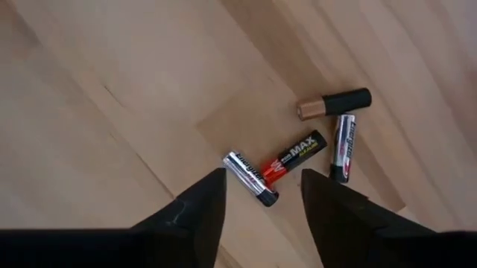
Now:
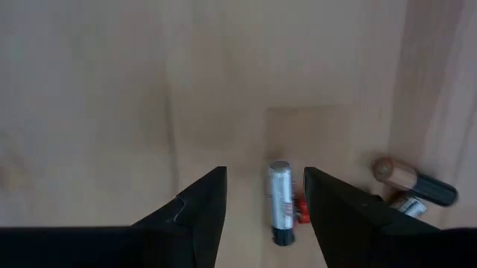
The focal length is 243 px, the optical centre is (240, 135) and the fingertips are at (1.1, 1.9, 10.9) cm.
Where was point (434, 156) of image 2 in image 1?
[336, 73]
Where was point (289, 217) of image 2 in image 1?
[257, 183]
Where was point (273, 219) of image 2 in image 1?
[252, 191]
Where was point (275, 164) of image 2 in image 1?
[226, 155]
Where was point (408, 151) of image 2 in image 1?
[312, 84]
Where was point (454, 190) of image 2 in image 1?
[364, 89]
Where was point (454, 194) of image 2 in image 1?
[367, 92]
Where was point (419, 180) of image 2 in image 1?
[327, 102]
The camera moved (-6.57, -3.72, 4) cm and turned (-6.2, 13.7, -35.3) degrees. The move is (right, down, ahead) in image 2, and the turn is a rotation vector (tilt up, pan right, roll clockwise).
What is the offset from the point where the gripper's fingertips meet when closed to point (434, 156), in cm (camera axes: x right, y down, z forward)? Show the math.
Match in image 1: (336, 73)
Lens distortion: small
With the camera's turn undone = (336, 73) rotated by (6.2, -13.7, 35.3) degrees = (302, 99)
Disparity in x = 302 − 434 = -132 px
Pixels from centre = 302 − 240 = 62 px
Depth = (focal length × move right − pixels from centre × move ahead) / disparity = (243 × (-6.57) − 62 × 4) / (-132) = (-1596.51 − 248) / (-132) = -1844.51 / (-132) = 14.0 cm
Right of the camera ≈ 11.4 cm
Down from the camera ≈ 1.2 cm
Offset = (right, down, depth) − fingertips = (11.4, 1.2, 14.0) − (1.1, 1.9, 10.9) = (10.3, -0.7, 3.1) cm
Is that point where the fingertips would close? no
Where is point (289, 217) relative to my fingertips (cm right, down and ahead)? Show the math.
Match in image 1: (257, 183)
Lens distortion: small
With the camera's turn undone = (257, 183) rotated by (6.2, -13.7, 35.3) degrees = (179, 142)
Disparity in x = 179 − 289 = -110 px
Pixels from centre = 179 − 240 = -61 px
Depth = (focal length × move right − pixels from centre × move ahead) / disparity = (243 × (-6.57) − (-61) × 4) / (-110) = (-1596.51 − (-244)) / (-110) = -1352.51 / (-110) = 12.3 cm
Right of the camera = (x − centre x) × depth / focal length = (289 − 240) × 12.3 / 243 = 2.5 cm
Down from the camera = (y − centre y) × depth / focal length = (217 − 135) × 12.3 / 243 = 4.2 cm
Offset = (right, down, depth) − fingertips = (2.5, 4.2, 12.3) − (1.1, 1.9, 10.9) = (1.4, 2.3, 1.4) cm
Is that point where the fingertips would close? no
